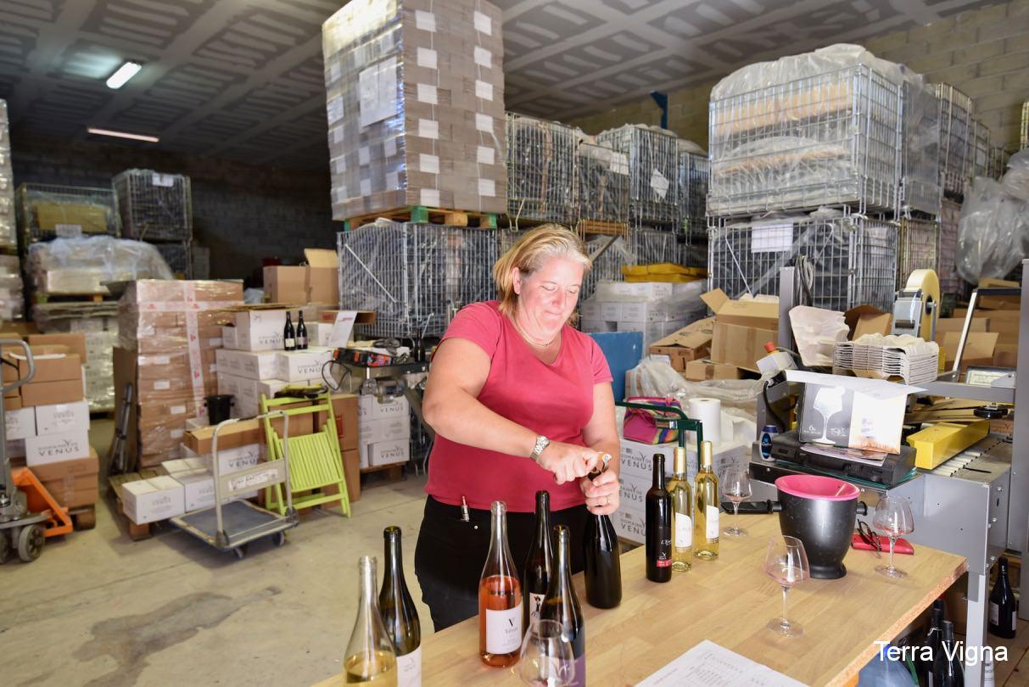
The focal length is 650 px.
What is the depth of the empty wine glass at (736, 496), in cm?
190.5
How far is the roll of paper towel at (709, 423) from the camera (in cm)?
320.5
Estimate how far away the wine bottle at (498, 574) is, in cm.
121.7
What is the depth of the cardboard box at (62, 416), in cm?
412.1
